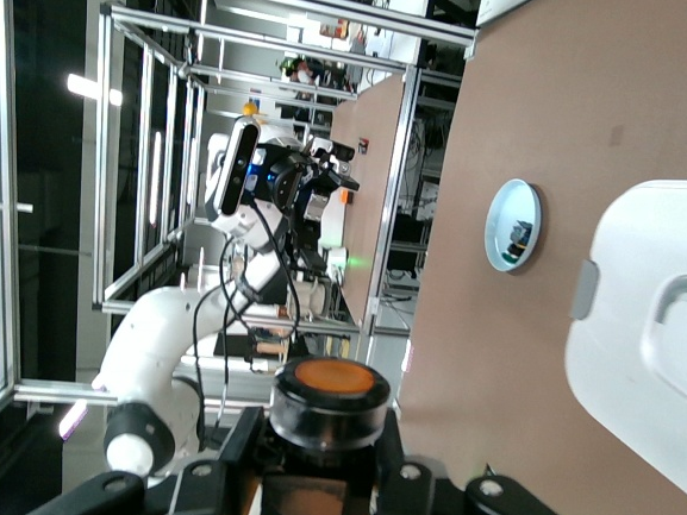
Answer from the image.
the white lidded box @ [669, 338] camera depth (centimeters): 38.2
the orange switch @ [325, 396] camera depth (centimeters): 13.5
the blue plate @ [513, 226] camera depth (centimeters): 91.9
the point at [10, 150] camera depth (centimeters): 119.5
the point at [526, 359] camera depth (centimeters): 83.4
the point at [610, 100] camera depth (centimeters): 71.0
